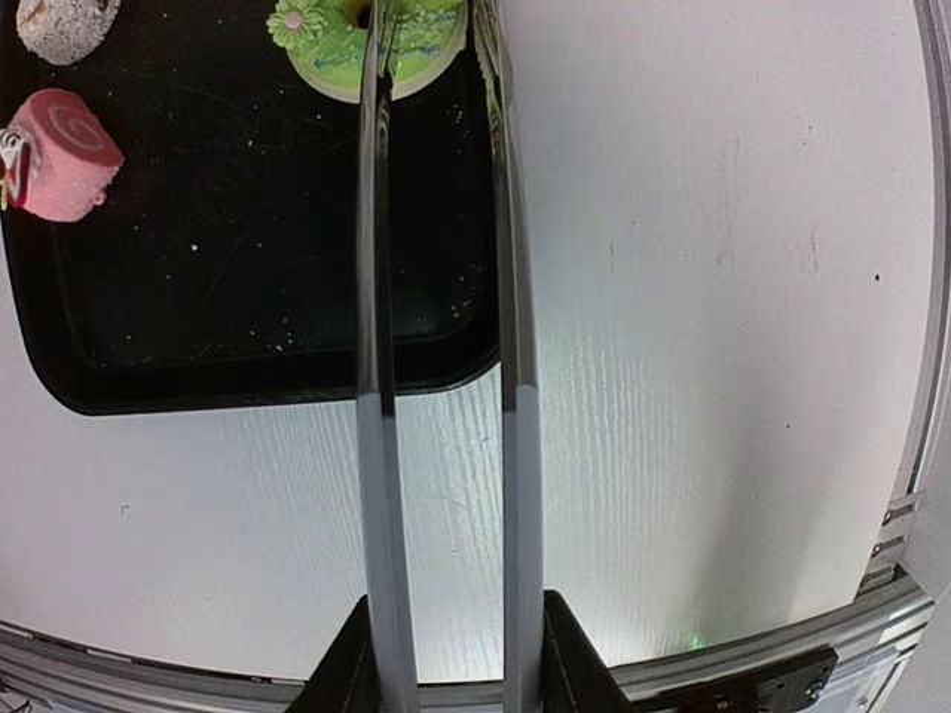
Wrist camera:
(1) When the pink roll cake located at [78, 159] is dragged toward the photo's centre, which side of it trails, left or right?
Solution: left
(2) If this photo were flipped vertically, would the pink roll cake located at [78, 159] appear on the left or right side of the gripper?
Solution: left
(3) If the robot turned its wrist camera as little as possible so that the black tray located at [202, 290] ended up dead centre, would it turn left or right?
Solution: left
